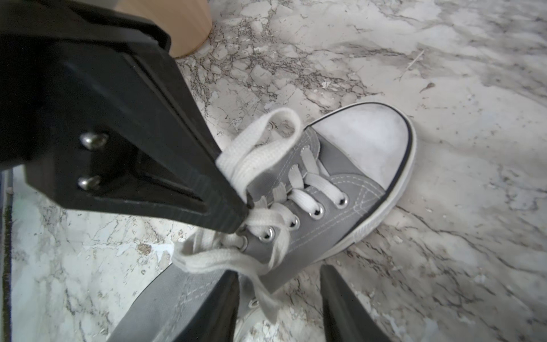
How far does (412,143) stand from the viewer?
126 millimetres

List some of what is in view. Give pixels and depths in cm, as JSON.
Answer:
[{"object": "shoe", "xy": [340, 177], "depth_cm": 12.0}]

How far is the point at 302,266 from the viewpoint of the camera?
11.3cm

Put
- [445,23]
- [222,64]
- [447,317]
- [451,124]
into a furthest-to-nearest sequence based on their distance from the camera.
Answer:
[222,64]
[445,23]
[451,124]
[447,317]

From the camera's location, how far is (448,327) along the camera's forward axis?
11.4cm

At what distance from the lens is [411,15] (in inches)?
8.69

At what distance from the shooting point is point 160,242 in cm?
18.8

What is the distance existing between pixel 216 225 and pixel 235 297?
0.03 meters

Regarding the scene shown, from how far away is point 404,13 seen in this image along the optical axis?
0.737 ft

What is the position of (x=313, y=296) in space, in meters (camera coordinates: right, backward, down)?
(0.028, -0.138, 0.085)

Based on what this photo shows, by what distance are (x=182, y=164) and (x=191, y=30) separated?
0.998ft

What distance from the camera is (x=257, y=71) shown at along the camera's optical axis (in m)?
0.25

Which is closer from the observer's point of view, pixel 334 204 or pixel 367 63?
pixel 334 204

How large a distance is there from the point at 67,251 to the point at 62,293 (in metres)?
0.04

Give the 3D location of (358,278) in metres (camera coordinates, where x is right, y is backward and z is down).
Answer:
(0.059, -0.135, 0.071)

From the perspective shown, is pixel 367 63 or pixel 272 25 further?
pixel 272 25

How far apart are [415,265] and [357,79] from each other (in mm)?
168

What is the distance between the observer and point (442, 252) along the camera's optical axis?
0.13 meters
